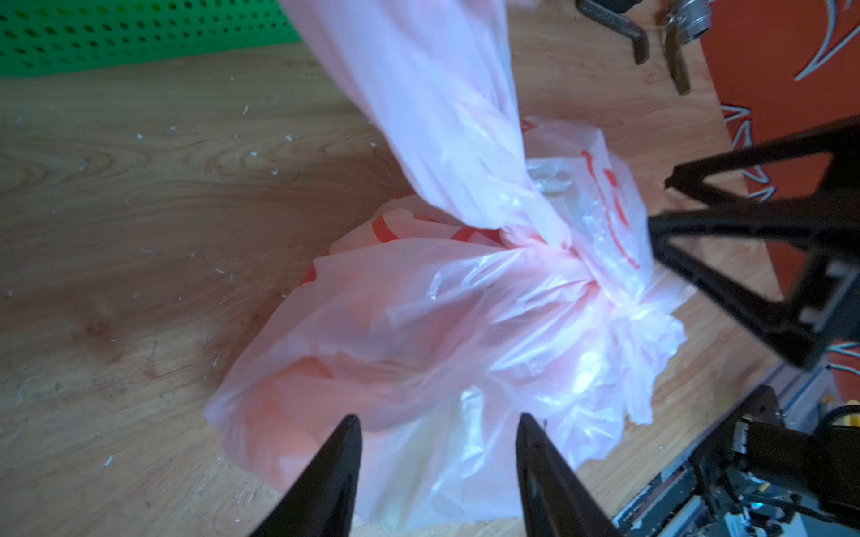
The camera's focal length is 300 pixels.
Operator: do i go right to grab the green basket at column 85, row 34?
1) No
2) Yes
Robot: 1
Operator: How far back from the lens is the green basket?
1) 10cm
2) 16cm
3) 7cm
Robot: 2
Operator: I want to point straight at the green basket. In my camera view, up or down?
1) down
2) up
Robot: 2
